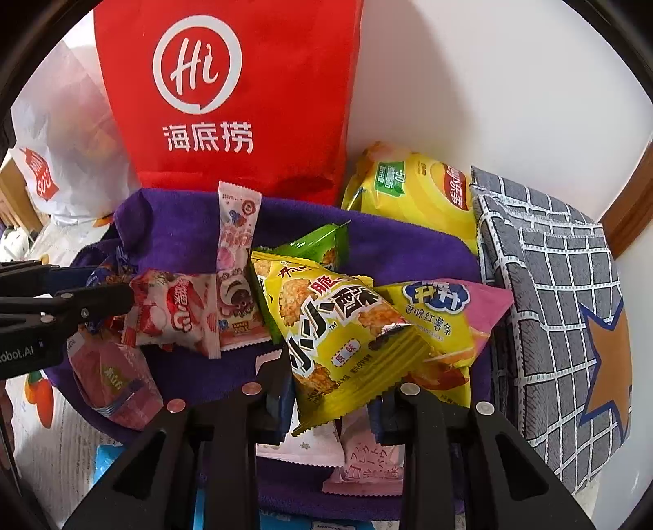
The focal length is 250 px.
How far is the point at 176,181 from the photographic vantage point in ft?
0.659

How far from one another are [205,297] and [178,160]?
5.35 inches

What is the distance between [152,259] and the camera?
0.190 metres

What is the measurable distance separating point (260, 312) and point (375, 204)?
0.127m

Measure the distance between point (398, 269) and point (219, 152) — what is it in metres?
0.174

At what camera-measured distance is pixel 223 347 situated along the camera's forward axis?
0.154 m

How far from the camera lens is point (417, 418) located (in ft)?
0.202

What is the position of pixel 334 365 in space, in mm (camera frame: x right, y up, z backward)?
(1, -27, -76)

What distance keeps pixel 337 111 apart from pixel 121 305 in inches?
6.86

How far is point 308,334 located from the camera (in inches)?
3.21

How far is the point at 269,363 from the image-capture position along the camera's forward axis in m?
0.091

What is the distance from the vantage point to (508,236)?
161 millimetres

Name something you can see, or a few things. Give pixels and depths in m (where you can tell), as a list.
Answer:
- grey checked fabric (551, 285)
- yellow chips bag (408, 188): 0.208 m
- yellow rice cracker packet (335, 326): 0.077 m
- pink-and-yellow packet (449, 314): 0.115 m

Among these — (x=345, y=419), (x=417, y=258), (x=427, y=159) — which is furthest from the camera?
(x=427, y=159)

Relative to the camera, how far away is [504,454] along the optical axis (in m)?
0.046

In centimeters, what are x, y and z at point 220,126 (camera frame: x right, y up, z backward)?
(-8.4, 11.4, -15.1)

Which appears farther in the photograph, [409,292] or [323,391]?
[409,292]

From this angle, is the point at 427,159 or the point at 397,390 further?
the point at 427,159
